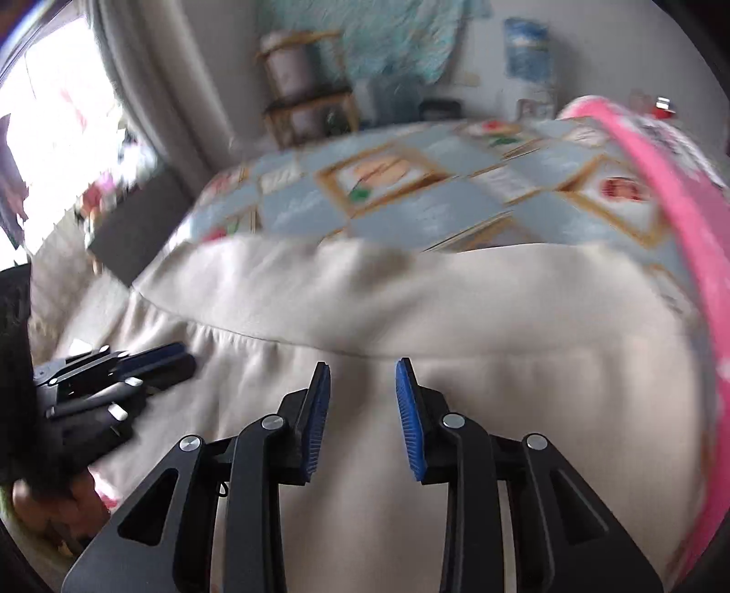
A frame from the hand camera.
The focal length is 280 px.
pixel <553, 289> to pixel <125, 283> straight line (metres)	1.568
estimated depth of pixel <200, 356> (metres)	0.186
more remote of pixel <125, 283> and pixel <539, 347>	pixel <125, 283>
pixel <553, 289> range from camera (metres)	0.145
